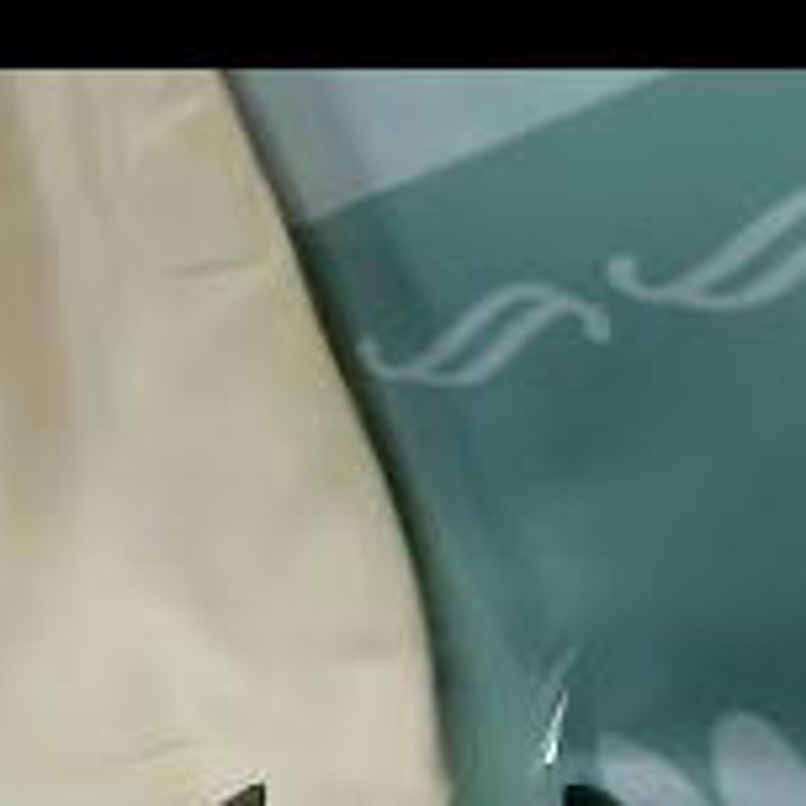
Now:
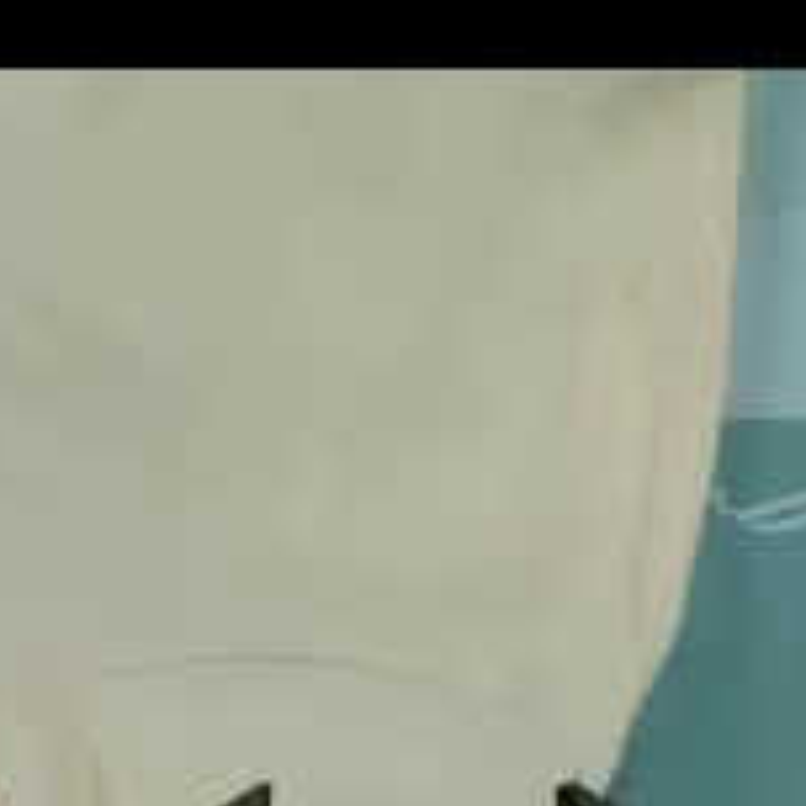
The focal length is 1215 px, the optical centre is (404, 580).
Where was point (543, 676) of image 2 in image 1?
[251, 685]
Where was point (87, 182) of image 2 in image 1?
out of view
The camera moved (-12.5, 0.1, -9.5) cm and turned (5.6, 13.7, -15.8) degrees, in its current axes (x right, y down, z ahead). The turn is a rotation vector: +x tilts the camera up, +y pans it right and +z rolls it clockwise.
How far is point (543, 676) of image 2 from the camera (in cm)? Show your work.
Match in image 1: (251, 685)
Lens distortion: small
With the camera's turn undone = (251, 685) rotated by (-5.6, -13.7, 15.8) degrees = (-102, 724)
Parallax in x = -102 - 543 = -645 px
Pixels from centre = -102 - 404 = -506 px
Depth = (focal length · move right - pixels from centre · move ahead) / parallax = (1215 · (-12.5) - (-506) · (-9.5)) / (-645) = (-15187.5 - 4807) / (-645) = -19994.5 / (-645) = 31.0 cm
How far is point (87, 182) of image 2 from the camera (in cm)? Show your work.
Match in image 1: out of view, so can't triangulate
Depth ≈ 31.1 cm
